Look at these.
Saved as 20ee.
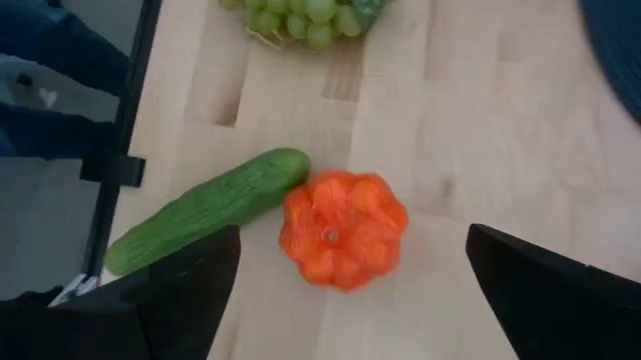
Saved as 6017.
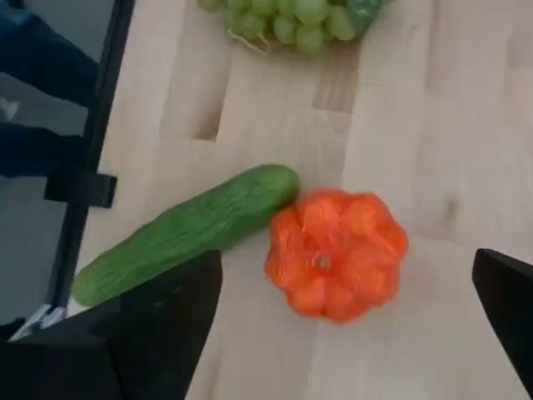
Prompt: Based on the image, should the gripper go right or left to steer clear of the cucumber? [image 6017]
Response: right

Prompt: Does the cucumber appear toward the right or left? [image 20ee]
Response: left

